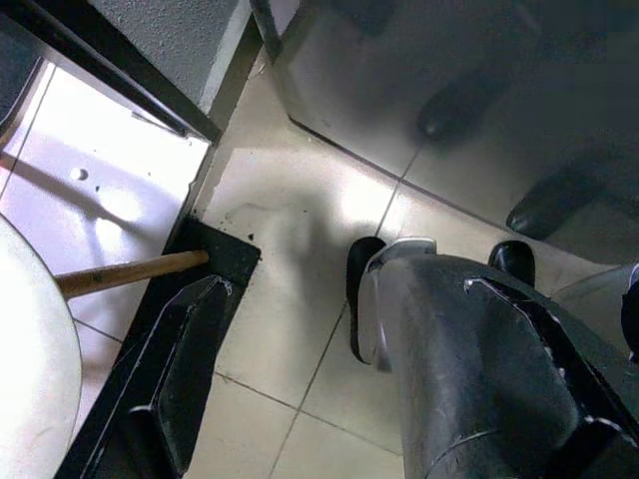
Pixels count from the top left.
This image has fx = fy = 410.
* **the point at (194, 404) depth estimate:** 3.3 in
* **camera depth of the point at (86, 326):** 22.9 in
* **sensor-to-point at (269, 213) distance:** 24.3 in
